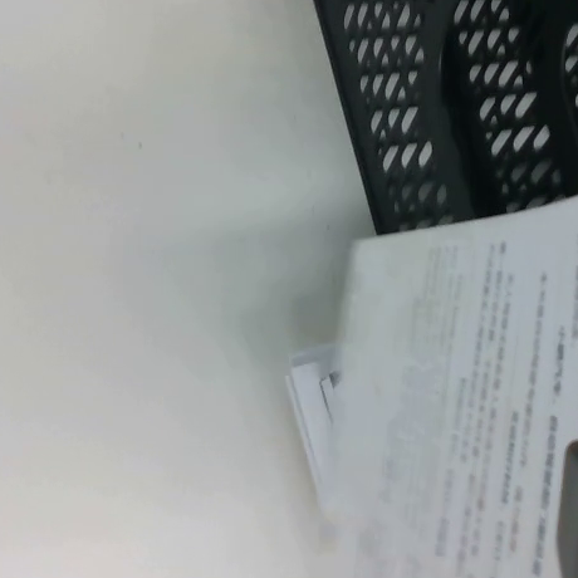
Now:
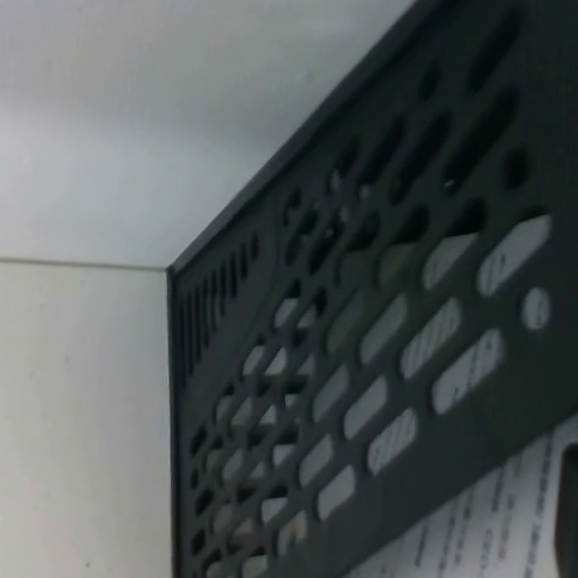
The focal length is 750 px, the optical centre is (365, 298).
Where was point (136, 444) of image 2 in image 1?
[306, 54]
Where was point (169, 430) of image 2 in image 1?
[324, 44]
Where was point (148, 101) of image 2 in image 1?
out of view
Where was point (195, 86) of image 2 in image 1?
out of view
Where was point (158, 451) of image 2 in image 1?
[321, 58]
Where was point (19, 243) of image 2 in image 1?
out of view
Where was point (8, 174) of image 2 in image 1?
out of view
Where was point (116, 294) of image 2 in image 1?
out of view
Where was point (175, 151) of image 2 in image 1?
out of view
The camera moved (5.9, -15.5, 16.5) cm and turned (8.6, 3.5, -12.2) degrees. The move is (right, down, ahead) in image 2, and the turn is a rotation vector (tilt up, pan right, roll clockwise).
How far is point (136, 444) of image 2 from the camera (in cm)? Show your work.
In image 1: (306, 54)
Lens distortion: small
Corrected for the turn = (306, 54) rotated by (-8.6, -3.5, 12.2) degrees = (303, 161)
Shift in y = 161 - 444 = -283 px
Pixels from centre = 161 - 298 = -137 px
Depth = (focal length × move down - pixels from centre × move ahead) / shift = (750 × (-15.5) - (-137) × 16.5) / (-283) = (-11625 - (-2260.5)) / (-283) = -9364.5 / (-283) = 33.1 cm
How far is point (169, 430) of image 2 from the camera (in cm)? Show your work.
In image 1: (324, 44)
Lens distortion: small
Corrected for the turn = (324, 44) rotated by (-8.6, -3.5, 12.2) degrees = (322, 155)
Shift in y = 155 - 430 = -275 px
Pixels from centre = 155 - 298 = -143 px
Depth = (focal length × move down - pixels from centre × move ahead) / shift = (750 × (-15.5) - (-143) × 16.5) / (-275) = (-11625 - (-2359.5)) / (-275) = -9265.5 / (-275) = 33.7 cm
